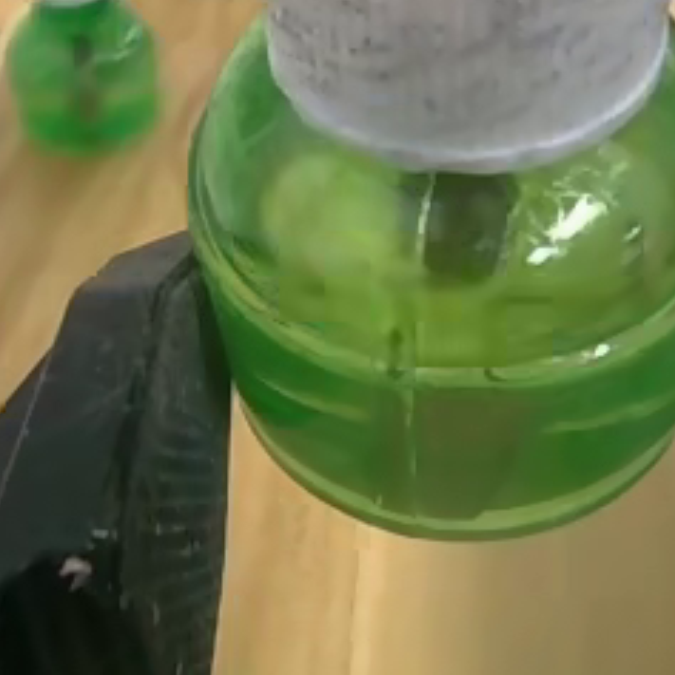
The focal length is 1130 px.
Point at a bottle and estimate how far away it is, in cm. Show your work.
Position in the image: (81, 55)
Edges: (12, 41), (126, 7)
Apparent size = sqrt((126 - 12)^2 + (41 - 7)^2) = 119 px
Actual size: about 3.6 cm
Distance = focal length * actual size / apparent size = 1130 * 3.6 / 119 = 34.2 cm
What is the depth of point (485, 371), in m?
0.074
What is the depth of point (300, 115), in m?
0.072
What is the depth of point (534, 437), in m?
0.079
